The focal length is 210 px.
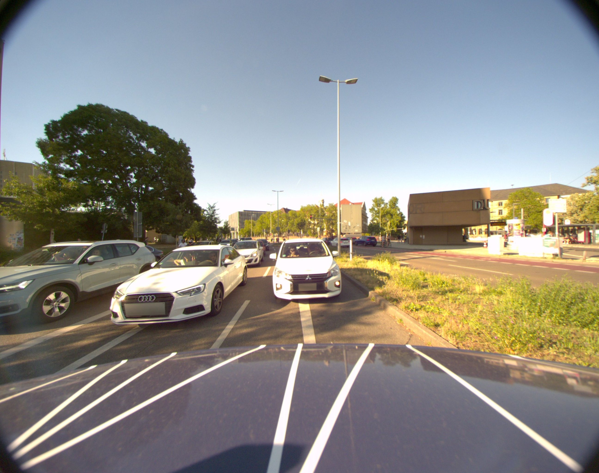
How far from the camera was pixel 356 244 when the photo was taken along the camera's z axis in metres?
34.6

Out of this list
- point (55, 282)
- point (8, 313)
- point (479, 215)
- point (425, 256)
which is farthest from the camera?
point (479, 215)

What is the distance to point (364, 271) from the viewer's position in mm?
9028

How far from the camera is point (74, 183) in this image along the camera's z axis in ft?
31.7

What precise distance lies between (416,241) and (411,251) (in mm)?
13690

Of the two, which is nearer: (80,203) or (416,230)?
(80,203)

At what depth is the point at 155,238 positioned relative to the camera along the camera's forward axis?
5166 cm

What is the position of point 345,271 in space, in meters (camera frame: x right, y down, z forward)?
(1.92, 1.39, 9.04)

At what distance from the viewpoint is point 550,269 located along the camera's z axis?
939 cm

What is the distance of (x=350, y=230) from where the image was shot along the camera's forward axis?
1188cm

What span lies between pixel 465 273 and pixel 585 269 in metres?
5.60

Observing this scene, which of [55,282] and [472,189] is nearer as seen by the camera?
[55,282]

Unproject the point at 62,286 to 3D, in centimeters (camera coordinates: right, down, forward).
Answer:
(-498, 99, 439)

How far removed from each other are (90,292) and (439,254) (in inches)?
807

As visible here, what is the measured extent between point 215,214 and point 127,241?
18128 millimetres

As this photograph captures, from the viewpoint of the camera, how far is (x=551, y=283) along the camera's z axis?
701cm

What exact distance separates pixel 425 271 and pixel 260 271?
312 inches

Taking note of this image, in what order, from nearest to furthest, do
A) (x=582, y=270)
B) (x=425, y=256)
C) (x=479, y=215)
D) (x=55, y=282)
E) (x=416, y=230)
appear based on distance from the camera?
(x=55, y=282)
(x=582, y=270)
(x=425, y=256)
(x=479, y=215)
(x=416, y=230)

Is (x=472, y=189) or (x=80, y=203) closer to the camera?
(x=80, y=203)

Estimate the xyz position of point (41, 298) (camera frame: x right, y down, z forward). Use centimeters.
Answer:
(-504, 115, 409)

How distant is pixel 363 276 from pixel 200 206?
35.3 metres

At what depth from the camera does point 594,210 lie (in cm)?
5146

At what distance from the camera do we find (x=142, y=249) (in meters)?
7.23
